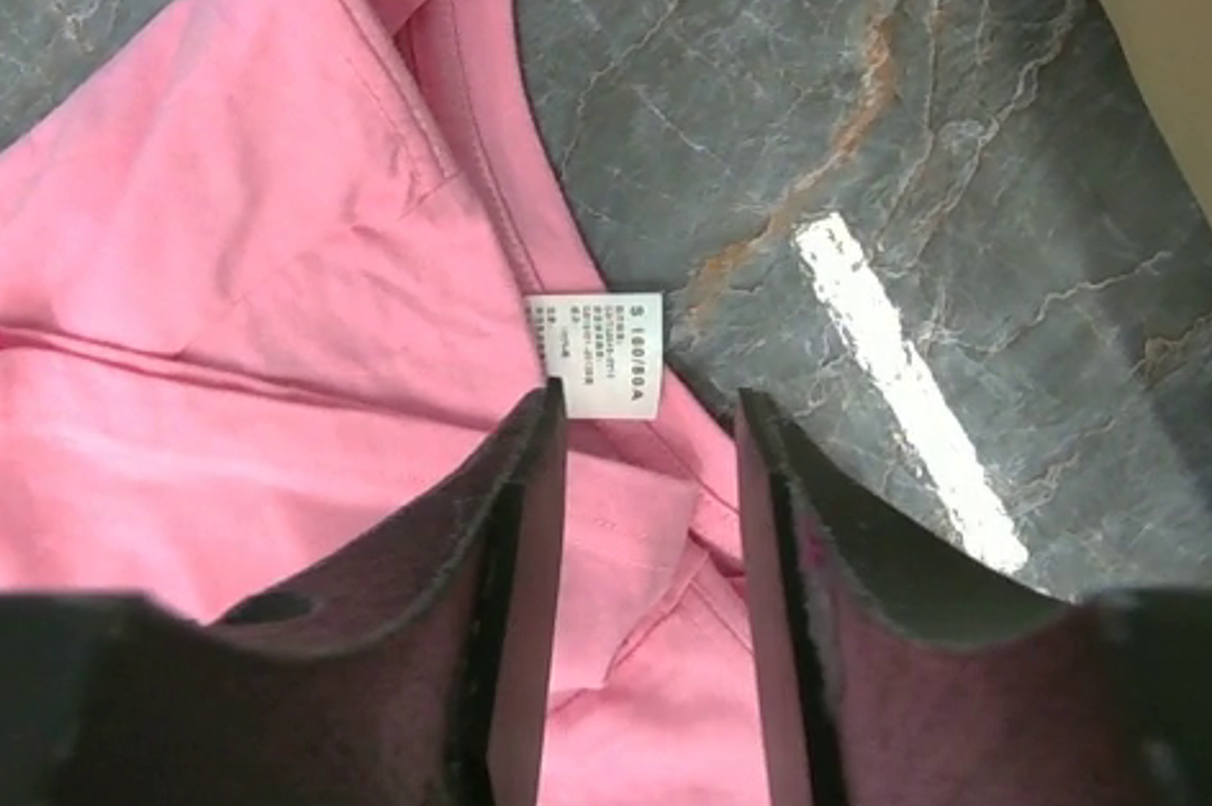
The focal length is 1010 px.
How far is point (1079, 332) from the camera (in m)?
0.241
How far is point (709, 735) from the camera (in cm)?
23.9
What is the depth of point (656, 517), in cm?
24.3
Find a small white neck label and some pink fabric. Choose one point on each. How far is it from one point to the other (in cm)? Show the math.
Small white neck label: at (597, 340), depth ≈ 24.2 cm
Pink fabric: at (214, 322), depth ≈ 23.7 cm
Offset in the image plane ≈ 9.1 cm
Depth offset = 24.2 - 23.7 = 0.5 cm
Distance = sqrt(offset in the image plane^2 + depth offset^2) = sqrt(9.1^2 + 0.5^2) = 9.1 cm
